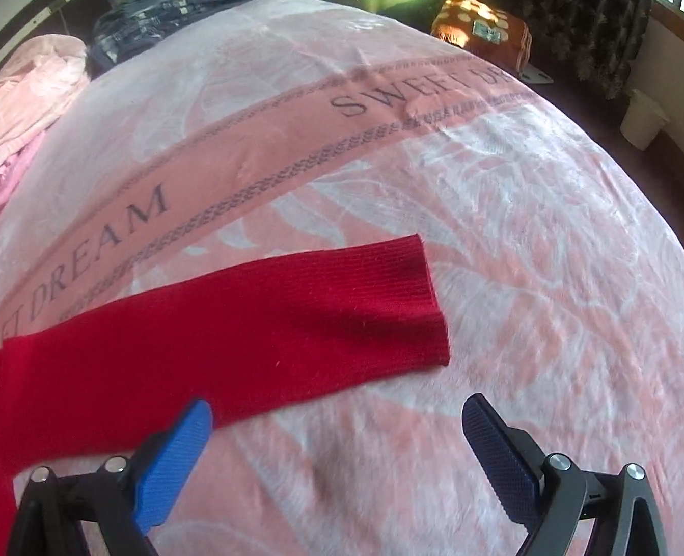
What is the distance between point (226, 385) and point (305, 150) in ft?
0.62

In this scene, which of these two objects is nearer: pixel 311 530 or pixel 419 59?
pixel 311 530

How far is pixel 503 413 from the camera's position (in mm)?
137

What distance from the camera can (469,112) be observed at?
10.43 inches

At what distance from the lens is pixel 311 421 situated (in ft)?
0.49

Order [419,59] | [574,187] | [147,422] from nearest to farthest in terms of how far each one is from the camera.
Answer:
[147,422]
[574,187]
[419,59]

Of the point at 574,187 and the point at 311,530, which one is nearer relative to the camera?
the point at 311,530

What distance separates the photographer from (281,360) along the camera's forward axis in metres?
0.16

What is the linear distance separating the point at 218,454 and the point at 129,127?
0.44m

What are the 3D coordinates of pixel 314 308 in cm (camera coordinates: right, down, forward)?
(-1.5, 1.6, 16.8)

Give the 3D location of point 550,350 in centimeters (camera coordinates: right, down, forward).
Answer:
(12.2, 3.9, 15.0)

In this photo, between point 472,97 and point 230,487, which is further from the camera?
point 472,97

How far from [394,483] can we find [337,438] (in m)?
0.04

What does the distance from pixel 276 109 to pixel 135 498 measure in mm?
324

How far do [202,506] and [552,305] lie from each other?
0.24 m

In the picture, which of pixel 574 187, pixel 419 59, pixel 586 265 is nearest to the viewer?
pixel 586 265

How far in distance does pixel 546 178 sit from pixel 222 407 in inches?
11.64

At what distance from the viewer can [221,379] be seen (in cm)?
15.6

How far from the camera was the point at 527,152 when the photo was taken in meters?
0.24

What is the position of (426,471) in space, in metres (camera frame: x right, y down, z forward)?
(0.043, 0.094, 0.129)

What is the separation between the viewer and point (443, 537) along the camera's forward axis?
4.37 inches

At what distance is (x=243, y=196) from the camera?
226 millimetres

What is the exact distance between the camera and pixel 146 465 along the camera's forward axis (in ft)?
0.20
